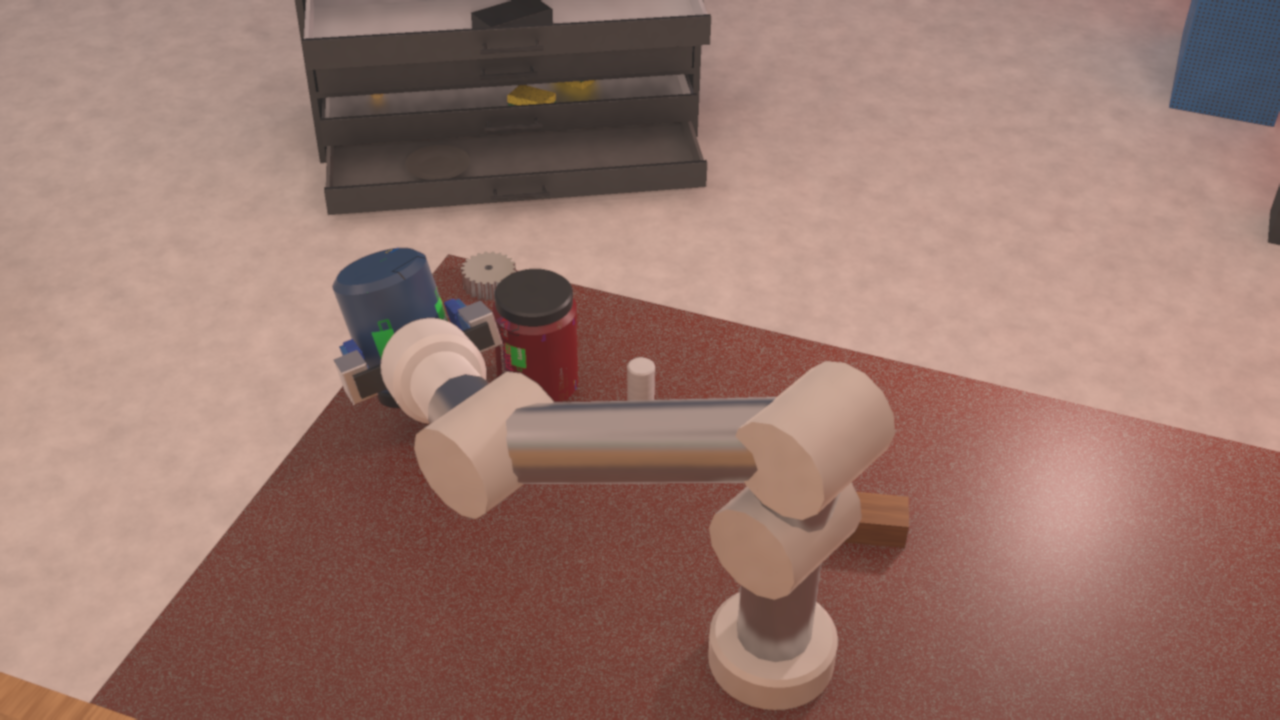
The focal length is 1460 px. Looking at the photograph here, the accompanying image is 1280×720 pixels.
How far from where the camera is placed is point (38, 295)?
9.563ft

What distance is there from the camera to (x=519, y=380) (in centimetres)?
104.0

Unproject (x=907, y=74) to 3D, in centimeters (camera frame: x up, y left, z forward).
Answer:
(70.9, -66.4, 362.2)

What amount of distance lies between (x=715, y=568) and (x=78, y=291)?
211.6 cm

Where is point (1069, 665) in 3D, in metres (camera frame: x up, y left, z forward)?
(-0.237, -0.333, 1.131)

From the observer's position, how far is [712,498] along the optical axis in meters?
1.263

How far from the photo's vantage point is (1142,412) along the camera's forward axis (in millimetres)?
2683

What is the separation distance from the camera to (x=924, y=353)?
2805 mm

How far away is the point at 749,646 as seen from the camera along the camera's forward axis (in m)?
1.089

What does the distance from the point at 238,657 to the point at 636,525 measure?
1.111 feet

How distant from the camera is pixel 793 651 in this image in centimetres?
108.3

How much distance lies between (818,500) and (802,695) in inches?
8.94

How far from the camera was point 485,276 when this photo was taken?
1466 millimetres

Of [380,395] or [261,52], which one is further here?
[261,52]

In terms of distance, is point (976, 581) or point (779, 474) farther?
point (976, 581)

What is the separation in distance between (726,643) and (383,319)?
396 millimetres

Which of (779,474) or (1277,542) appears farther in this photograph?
(1277,542)
